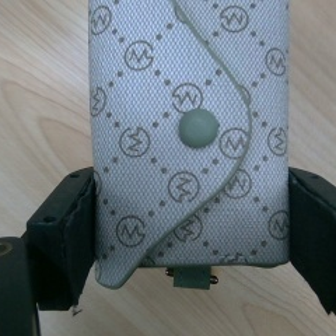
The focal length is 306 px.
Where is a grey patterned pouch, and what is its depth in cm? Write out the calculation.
Location: (191, 140)
Endpoints: (94, 144), (286, 144)
Apparent size = 286 − 94 = 192 px
Real size ≈ 5.0 cm
Depth = focal length × real size ÷ apparent size = 306 × 5.0 ÷ 192 = 8.0 cm
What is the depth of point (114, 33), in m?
0.077
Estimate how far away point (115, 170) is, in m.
0.077
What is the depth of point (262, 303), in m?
0.164
